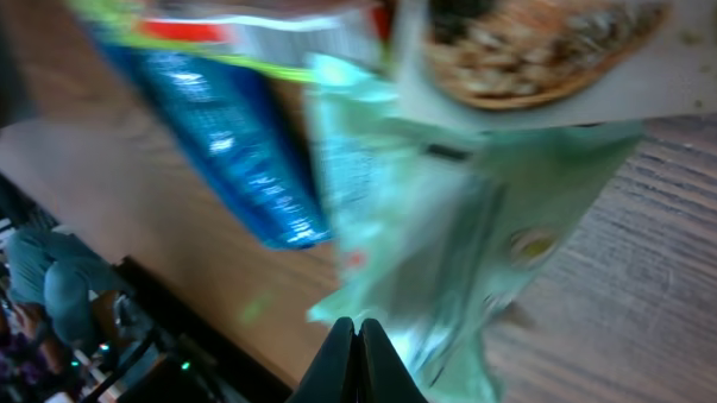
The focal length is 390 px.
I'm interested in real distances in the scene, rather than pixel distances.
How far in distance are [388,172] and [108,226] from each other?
0.38 meters

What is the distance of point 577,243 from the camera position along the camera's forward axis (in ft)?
0.38

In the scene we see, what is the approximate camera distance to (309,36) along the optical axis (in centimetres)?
9.6

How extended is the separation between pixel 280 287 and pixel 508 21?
19.7cm

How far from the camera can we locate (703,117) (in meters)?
0.08

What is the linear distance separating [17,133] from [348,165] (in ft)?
1.60

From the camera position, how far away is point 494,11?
8.4cm

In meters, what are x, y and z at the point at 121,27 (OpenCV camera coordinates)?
(-0.076, -0.055, 0.121)

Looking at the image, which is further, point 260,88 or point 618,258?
point 260,88

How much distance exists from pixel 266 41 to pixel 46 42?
264 mm

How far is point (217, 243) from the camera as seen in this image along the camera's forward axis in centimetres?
26.0

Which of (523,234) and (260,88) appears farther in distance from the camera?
(260,88)

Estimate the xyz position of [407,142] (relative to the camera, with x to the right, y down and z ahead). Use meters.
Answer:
(0.014, -0.017, 0.109)

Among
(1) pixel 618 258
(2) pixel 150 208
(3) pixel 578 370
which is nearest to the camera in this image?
(1) pixel 618 258

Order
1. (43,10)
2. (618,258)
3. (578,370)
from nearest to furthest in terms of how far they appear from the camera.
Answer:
(618,258) → (578,370) → (43,10)

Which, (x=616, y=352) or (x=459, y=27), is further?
(x=616, y=352)

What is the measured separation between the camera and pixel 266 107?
147 mm

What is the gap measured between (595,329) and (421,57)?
0.341 ft

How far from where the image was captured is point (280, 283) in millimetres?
235

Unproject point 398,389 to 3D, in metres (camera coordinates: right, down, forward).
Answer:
(0.006, 0.030, 0.061)

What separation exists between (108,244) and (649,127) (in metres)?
0.48

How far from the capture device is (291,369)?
29.0 centimetres

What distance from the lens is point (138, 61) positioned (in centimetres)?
14.3
